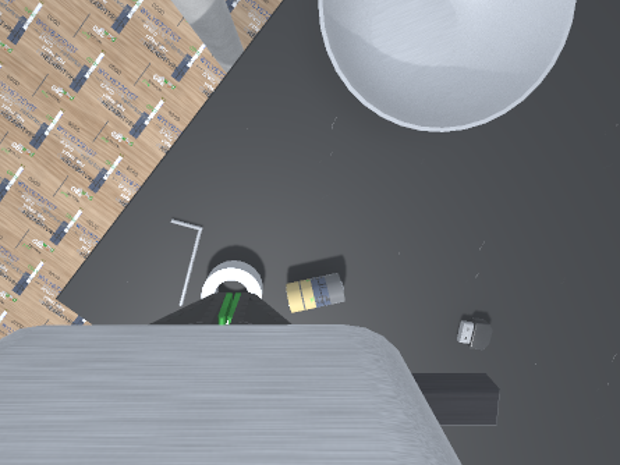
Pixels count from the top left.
claw alignment to the plug at pixel [475, 333]: Right by 0.202 m and down by 0.125 m
the hex key at pixel [192, 256] lateral side relative to the gripper: Left
TCP lateral offset to the roll of tape at pixel [233, 272]: Left by 0.027 m
the plug at pixel [475, 333] depth along approach from the gripper tips: 0.183 m
fingertip-to-spot at [212, 240] distance: 0.198 m
end effector approach offset of the roll of tape at pixel [233, 272]: 0.170 m
fingers to the battery at pixel [315, 293] forward along the gripper's axis: 0.166 m
the battery at pixel [315, 293] left-right offset from the fingertips: Right by 0.046 m
